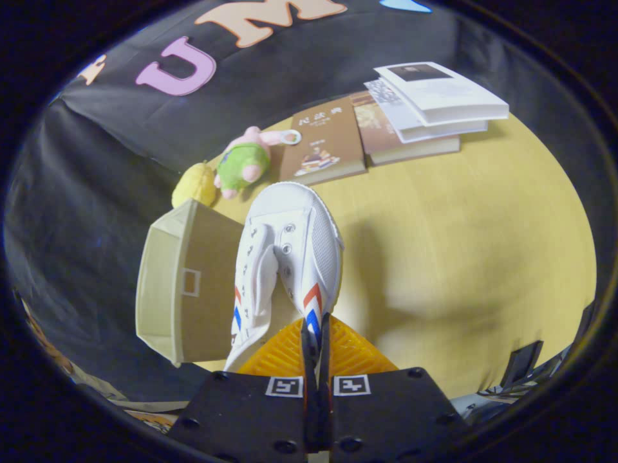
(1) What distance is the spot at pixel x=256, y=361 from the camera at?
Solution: About 3.3 inches
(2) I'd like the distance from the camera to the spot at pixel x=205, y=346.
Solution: About 9.0 inches
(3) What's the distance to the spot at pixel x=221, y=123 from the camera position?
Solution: About 27.0 inches
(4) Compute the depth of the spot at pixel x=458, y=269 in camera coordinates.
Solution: About 8.8 inches
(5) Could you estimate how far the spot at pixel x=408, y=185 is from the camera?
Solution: About 11.9 inches
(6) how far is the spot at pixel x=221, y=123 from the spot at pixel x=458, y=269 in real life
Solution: About 35.6 inches
